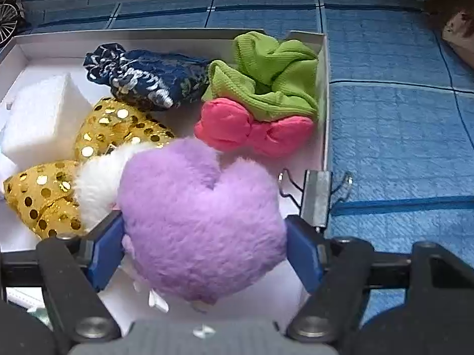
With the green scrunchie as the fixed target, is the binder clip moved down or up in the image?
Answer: up
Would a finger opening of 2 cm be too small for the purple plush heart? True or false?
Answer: true
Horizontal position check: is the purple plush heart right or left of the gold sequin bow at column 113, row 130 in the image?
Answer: right
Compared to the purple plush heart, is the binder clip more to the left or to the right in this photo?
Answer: right
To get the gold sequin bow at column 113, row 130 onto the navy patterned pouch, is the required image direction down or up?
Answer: up
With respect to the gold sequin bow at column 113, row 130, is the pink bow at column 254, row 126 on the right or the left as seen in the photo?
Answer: right
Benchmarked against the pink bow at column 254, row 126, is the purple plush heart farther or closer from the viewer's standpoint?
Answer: closer
